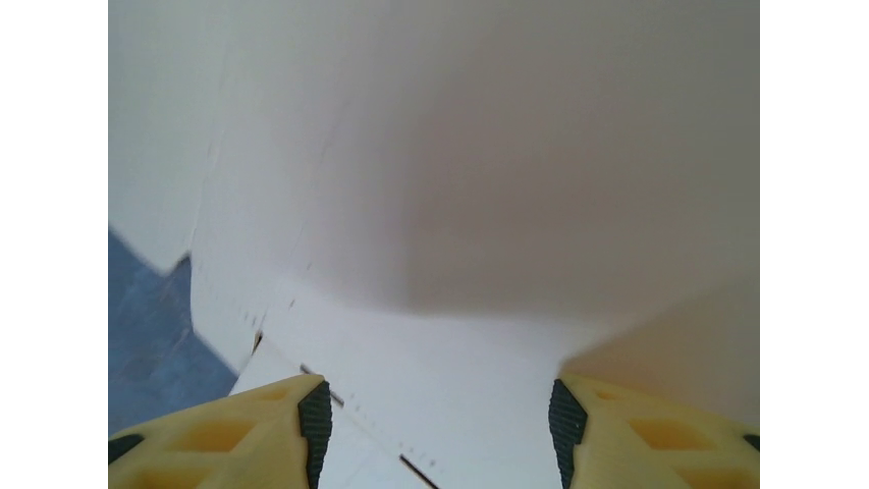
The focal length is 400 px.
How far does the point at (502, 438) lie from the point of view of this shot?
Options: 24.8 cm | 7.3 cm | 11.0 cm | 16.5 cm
11.0 cm

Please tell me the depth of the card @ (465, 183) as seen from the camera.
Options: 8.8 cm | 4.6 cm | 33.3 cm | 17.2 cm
8.8 cm

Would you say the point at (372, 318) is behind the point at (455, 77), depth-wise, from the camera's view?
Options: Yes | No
Yes

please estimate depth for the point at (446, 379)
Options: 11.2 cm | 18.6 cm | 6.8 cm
11.2 cm

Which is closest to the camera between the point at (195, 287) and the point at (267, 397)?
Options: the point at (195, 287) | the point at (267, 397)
the point at (267, 397)

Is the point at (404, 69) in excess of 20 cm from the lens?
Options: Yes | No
No

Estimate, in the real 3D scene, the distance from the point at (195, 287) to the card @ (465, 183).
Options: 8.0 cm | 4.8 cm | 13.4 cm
13.4 cm

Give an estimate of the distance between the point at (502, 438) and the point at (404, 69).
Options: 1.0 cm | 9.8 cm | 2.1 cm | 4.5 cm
9.8 cm

